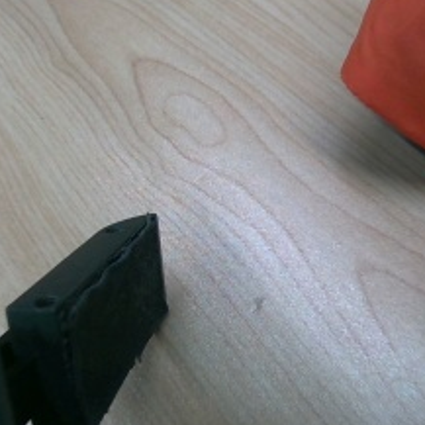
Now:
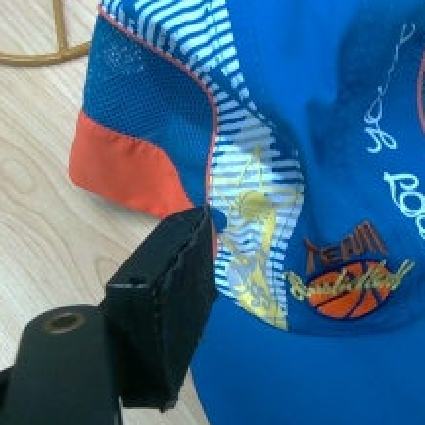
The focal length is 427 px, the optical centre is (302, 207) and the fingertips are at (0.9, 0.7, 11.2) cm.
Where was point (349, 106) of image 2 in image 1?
out of view
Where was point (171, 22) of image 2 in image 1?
out of view
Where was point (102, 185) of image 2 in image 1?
[416, 103]
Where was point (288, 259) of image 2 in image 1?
out of view
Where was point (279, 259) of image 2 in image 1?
out of view
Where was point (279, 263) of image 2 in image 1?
out of view
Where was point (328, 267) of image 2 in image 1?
out of view
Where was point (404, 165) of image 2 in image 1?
out of view
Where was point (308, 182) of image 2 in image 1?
out of view
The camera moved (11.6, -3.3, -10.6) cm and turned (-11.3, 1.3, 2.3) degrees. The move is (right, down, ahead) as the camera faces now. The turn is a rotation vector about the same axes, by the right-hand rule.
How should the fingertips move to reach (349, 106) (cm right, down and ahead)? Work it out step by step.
Match in image 1: out of view, so can't triangulate
Depth by eye ≈ 14.4 cm
Right of the camera = (x - centre x) × depth / focal length = (349 - 302) × 14.4 / 427 = 1.6 cm
Down from the camera = (y - centre y) × depth / focal length = (106 - 207) × 14.4 / 427 = -3.4 cm
Offset = (right, down, depth) - fingertips = (1.6, -3.4, 14.4) - (0.9, 0.7, 11.2) = (0.7, -4.1, 3.2) cm
Would closing now pinch that exact spot? no
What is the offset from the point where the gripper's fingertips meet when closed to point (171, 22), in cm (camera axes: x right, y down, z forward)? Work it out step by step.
Match in image 1: out of view, so can't triangulate
Depth by eye ≈ 13.2 cm
Right of the camera = (x - centre x) × depth / focal length = (171 - 302) × 13.2 / 427 = -4.0 cm
Down from the camera = (y - centre y) × depth / focal length = (22 - 207) × 13.2 / 427 = -5.7 cm
Offset = (right, down, depth) - fingertips = (-4.0, -5.7, 13.2) - (0.9, 0.7, 11.2) = (-4.9, -6.4, 2.0) cm
Would closing now pinch that exact spot? no
